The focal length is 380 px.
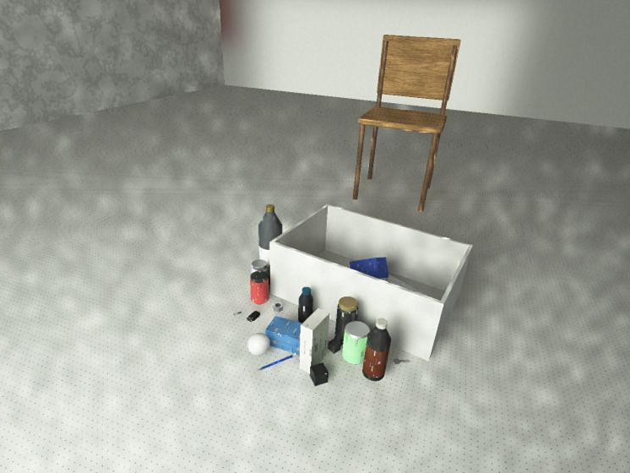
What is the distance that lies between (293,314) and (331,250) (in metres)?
0.45

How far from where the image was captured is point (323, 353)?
1.15m

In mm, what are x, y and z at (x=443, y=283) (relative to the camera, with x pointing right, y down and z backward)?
(496, 180, -1474)

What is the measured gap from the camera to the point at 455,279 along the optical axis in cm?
117.0

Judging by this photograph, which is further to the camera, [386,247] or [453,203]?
[453,203]

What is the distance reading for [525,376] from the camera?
113.2 cm

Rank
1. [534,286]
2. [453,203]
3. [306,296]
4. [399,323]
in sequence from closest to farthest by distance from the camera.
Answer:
[399,323], [306,296], [534,286], [453,203]

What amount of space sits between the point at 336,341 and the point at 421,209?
1181 millimetres

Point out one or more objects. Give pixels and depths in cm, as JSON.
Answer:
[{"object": "can", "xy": [355, 342], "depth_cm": 109.8}, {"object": "bottle", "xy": [377, 351], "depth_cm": 103.8}, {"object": "cube", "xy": [318, 374], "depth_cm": 105.5}, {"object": "box", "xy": [313, 339], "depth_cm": 105.1}]

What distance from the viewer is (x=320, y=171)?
2658 millimetres

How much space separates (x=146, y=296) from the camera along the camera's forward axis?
4.525 feet

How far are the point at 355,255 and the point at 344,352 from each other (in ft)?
1.88

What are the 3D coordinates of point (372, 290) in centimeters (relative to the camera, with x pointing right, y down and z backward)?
(17.7, 16.4, -117.2)

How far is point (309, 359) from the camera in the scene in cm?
108.1

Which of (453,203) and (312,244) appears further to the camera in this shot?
(453,203)

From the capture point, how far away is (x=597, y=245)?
6.169ft

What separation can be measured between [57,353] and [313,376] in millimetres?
759

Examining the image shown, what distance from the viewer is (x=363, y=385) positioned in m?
1.08
